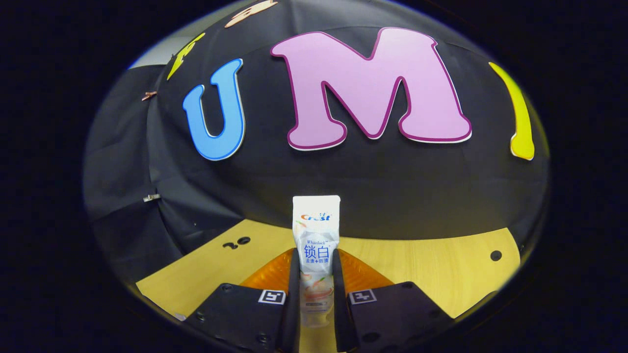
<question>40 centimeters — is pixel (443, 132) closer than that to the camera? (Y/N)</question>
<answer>Y</answer>
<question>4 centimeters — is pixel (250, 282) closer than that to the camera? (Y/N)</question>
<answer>N</answer>
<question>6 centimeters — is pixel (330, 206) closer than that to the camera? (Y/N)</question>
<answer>N</answer>
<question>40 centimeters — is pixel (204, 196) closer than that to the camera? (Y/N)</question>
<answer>N</answer>
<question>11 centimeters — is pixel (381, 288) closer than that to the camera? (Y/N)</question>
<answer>Y</answer>
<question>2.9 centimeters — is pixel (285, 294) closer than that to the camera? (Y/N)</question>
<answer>N</answer>
